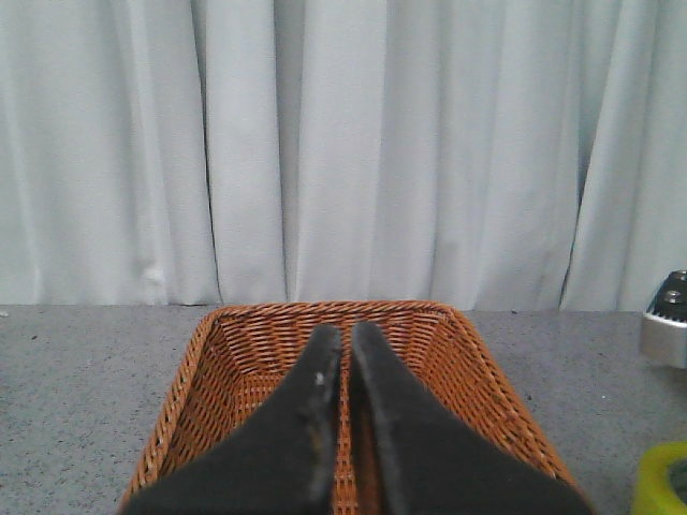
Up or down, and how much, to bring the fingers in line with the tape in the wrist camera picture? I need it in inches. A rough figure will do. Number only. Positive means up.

-7

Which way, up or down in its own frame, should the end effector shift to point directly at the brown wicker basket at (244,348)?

down

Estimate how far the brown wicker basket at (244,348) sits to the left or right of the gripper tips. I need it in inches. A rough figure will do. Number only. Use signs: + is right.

-3

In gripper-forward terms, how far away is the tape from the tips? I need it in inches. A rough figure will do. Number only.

6

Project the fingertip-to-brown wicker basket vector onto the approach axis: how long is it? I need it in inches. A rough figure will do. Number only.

13

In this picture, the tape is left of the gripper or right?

right

